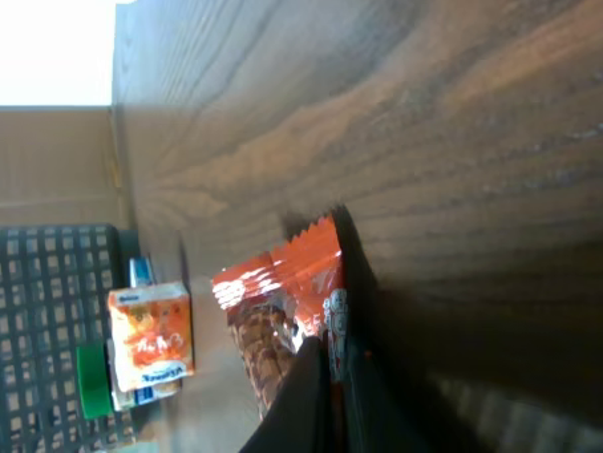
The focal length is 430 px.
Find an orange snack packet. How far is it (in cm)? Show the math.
Position in the image: (150, 308)
Edges: (148, 286), (155, 383)
Size in pixels = sqrt((155 - 148)^2 + (383 - 286)^2) = 97 px
Actual size ≈ 7.0 cm
Depth = focal length * actual size / size in pixels = 430 * 7.0 / 97 = 31.0 cm
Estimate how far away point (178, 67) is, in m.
0.248
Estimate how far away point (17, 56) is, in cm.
75.1
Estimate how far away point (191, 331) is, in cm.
31.5
